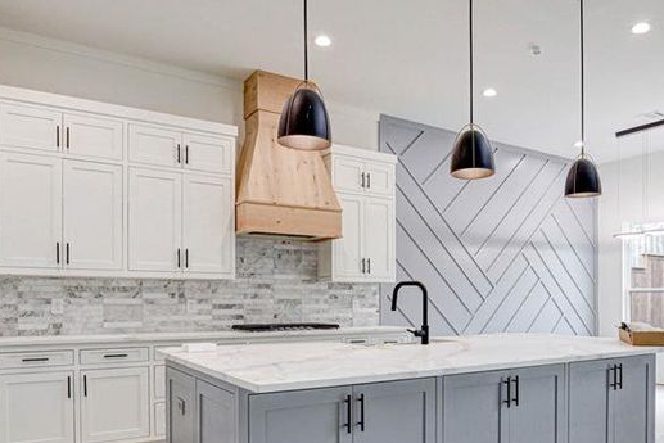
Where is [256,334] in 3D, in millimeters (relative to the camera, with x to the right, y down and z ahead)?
(-589, 915, 4626)

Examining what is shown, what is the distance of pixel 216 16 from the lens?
4147 millimetres

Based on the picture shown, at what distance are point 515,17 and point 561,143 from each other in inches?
140

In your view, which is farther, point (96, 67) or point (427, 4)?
point (96, 67)

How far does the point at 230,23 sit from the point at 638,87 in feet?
12.0

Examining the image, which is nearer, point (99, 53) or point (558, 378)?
point (558, 378)

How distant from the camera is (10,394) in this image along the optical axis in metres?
3.93

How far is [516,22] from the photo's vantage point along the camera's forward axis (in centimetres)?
404

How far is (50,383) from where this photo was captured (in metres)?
4.03

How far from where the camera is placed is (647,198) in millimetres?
7187

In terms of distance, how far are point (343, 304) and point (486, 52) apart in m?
2.69

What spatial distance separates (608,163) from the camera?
7.71 meters

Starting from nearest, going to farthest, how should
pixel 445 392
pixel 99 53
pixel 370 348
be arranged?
pixel 445 392
pixel 370 348
pixel 99 53

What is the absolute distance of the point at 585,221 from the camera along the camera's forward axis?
25.8 feet

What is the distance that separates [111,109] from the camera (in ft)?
14.9

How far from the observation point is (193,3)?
3998 mm

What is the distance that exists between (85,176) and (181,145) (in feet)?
2.43

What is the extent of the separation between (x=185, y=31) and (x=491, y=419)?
3.43 m

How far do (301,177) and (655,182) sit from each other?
4.90 metres

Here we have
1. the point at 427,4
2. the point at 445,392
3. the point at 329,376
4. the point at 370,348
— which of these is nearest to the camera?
the point at 329,376

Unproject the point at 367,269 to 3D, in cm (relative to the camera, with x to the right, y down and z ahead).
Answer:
(36, 47, 549)

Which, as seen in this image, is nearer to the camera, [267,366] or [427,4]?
[267,366]

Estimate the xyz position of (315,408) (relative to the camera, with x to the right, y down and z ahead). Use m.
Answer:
(-0.06, 0.73, 2.19)
